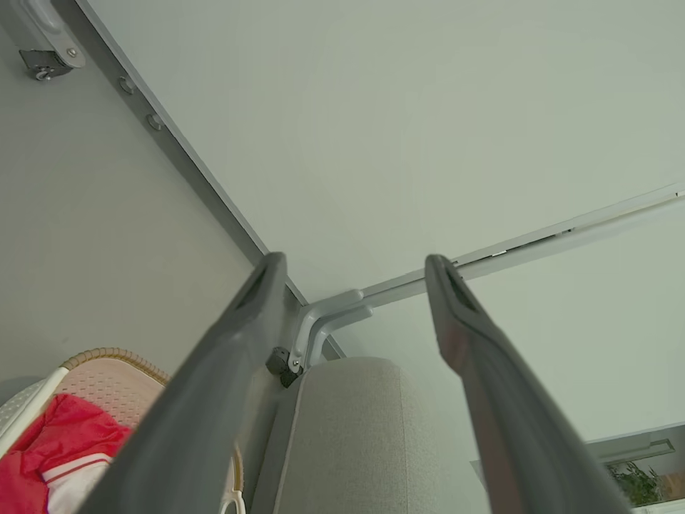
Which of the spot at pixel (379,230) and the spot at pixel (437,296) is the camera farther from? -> the spot at pixel (379,230)
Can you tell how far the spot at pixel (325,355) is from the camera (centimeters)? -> 101.2 cm
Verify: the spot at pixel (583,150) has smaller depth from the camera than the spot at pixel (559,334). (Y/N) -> Y
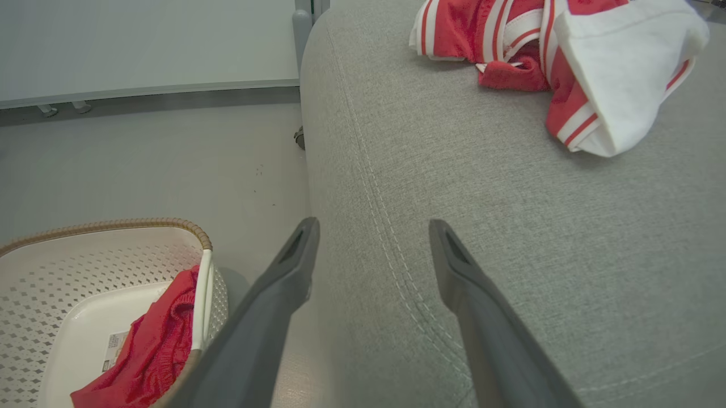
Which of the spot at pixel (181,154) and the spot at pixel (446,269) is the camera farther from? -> the spot at pixel (181,154)
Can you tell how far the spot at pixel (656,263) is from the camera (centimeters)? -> 14.3 cm
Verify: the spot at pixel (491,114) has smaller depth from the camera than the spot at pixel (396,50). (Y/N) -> Y
